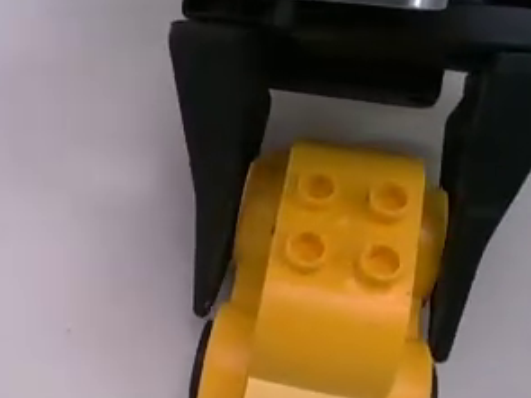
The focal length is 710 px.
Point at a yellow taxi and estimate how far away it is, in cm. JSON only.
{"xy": [324, 312], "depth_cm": 16.0}
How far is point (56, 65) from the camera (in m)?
0.264
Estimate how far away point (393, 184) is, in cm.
16.6
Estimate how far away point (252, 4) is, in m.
0.167
